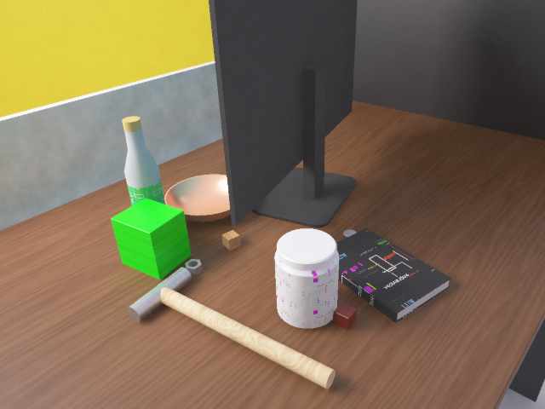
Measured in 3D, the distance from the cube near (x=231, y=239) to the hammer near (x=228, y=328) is 22 cm.
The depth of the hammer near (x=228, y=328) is 62 cm.
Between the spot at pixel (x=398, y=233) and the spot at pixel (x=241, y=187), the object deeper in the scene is the spot at pixel (x=398, y=233).
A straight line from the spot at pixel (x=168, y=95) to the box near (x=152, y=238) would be 57 cm long.
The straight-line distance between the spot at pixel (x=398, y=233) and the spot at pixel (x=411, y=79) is 70 cm.
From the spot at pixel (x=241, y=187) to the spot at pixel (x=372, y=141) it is 64 cm.
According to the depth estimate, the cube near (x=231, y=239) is 81 cm from the camera.
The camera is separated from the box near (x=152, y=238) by 71 cm.
